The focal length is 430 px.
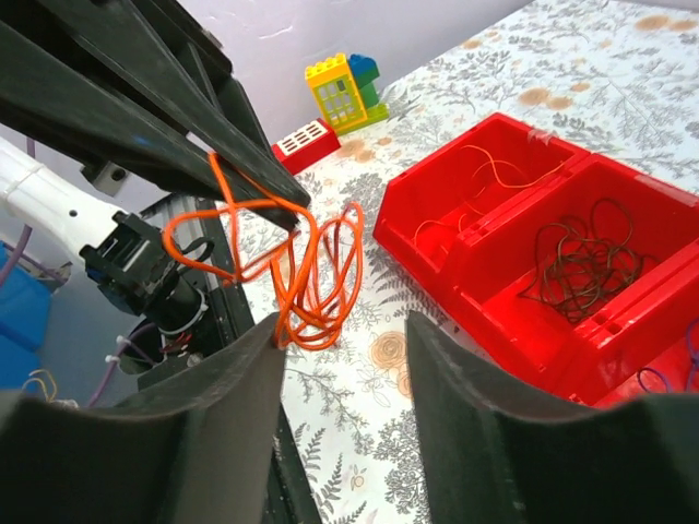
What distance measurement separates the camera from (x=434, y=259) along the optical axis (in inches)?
17.68

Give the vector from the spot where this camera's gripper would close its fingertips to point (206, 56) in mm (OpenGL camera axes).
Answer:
(-53, 99, -13)

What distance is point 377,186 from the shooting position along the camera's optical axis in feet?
1.864

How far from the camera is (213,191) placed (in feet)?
0.434

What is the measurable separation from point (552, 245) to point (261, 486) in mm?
356

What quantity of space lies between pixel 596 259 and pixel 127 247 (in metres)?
0.442

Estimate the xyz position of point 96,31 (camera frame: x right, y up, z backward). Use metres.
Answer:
(-0.069, 0.064, -0.115)

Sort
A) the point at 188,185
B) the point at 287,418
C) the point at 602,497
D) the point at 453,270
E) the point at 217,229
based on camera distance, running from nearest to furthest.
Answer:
the point at 602,497
the point at 188,185
the point at 453,270
the point at 287,418
the point at 217,229

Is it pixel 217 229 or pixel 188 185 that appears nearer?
pixel 188 185

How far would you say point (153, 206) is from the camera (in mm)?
749

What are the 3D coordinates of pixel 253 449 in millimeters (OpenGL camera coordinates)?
(-22, -41, -96)

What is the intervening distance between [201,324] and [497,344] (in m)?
0.341

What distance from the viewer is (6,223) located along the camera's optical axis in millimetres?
643

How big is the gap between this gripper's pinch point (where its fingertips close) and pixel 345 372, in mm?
264

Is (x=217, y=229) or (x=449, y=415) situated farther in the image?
(x=217, y=229)

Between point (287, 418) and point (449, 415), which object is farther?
point (287, 418)

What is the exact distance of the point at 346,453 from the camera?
35.1 centimetres

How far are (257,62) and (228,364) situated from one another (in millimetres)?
690

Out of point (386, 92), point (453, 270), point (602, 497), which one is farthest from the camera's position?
point (386, 92)

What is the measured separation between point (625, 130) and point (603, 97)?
0.074 metres

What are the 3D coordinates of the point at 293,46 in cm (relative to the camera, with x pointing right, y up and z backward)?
(-9.1, 35.4, -68.4)

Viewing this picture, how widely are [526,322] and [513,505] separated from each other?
1.093 ft

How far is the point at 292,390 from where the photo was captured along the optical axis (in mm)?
409

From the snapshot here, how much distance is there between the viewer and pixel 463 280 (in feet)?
1.175

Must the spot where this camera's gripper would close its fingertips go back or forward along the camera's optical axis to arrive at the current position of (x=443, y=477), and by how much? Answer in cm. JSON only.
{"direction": "back", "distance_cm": 6.1}

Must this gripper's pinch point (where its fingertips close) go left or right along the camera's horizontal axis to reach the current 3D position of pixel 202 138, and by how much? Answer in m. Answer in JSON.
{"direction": "left", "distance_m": 0.041}

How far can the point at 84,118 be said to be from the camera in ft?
0.391
